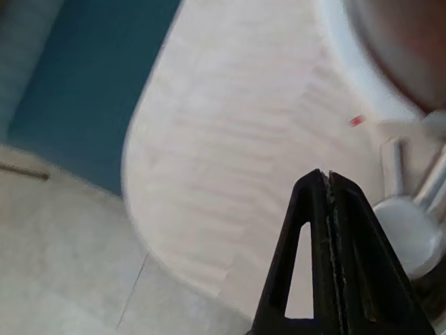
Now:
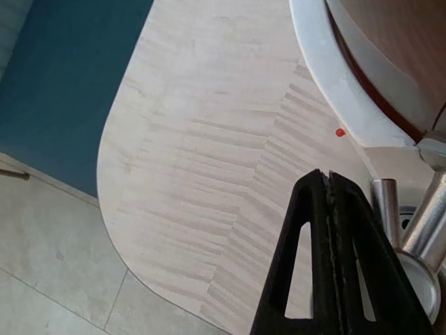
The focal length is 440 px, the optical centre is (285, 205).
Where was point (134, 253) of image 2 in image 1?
[157, 241]
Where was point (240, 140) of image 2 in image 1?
[260, 136]
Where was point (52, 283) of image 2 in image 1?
[68, 282]
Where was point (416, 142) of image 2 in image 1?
[423, 116]
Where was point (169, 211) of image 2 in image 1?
[191, 202]
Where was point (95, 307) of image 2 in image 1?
[109, 306]
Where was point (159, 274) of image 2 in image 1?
[180, 261]
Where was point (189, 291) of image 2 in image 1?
[208, 277]
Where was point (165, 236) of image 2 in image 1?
[187, 226]
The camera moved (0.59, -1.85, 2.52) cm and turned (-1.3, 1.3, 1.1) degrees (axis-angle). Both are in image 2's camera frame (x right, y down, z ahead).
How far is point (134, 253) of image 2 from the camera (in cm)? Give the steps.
Same point in image 1: (157, 241)
Lens distortion: small
With the camera's turn undone = (157, 241) rotated by (1.3, -1.3, -1.1) degrees = (147, 234)
Shift in y = 234 - 253 = -19 px
Pixels from centre = 234 - 205 = 29 px
Depth = (focal length * move down - pixels from centre * move ahead) / shift = (440 * (-1.85) - 29 * 2.52) / (-19) = (-814 - 73.08) / (-19) = -887.08 / (-19) = 46.7 cm
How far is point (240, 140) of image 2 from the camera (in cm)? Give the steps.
Same point in image 1: (260, 136)
Lens distortion: small
With the camera's turn undone = (260, 136) rotated by (1.3, -1.3, -1.1) degrees = (248, 126)
Shift in y = 126 - 140 = -14 px
Pixels from centre = 126 - 205 = -79 px
Depth = (focal length * move down - pixels from centre * move ahead) / shift = (440 * (-1.85) - (-79) * 2.52) / (-14) = (-814 - (-199.08)) / (-14) = -614.92 / (-14) = 43.9 cm
